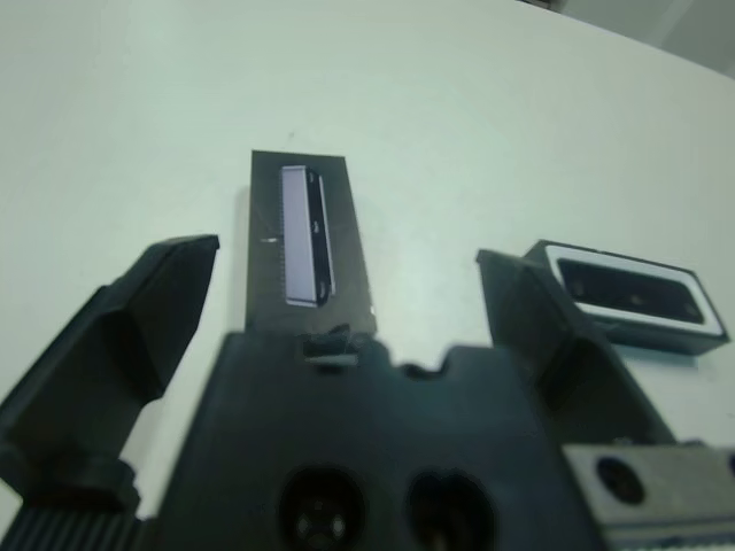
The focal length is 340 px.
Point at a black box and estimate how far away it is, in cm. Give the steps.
Location: (307, 276)
Edge pixels: (248, 241), (359, 245)
Apparent span = √((359 − 248)² + (245 − 241)²) = 111 px
Physical span ≈ 5.1 cm
Distance from the camera = focal length × physical span ÷ apparent span = 340 × 5.1 ÷ 111 = 15.6 cm
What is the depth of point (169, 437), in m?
0.126
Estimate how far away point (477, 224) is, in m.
0.219
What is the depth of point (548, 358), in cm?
7.6
